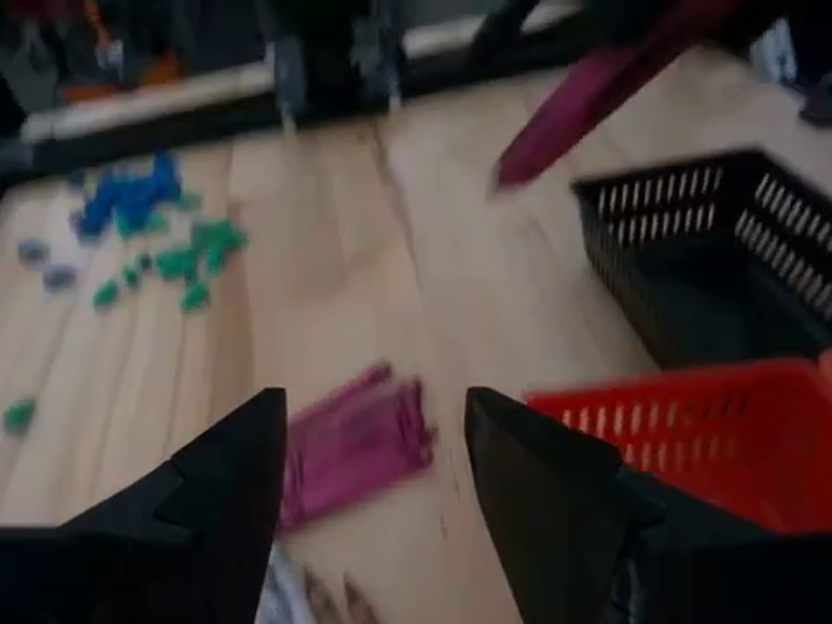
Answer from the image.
With respect to the gripper, is the black tray at column 741, row 243 located on the left or on the right? Tell me briefly.
That's right.

I'd like the distance from the camera to the black tray at column 741, row 243. Use mm. Tell me briefly.
It's about 335 millimeters away.

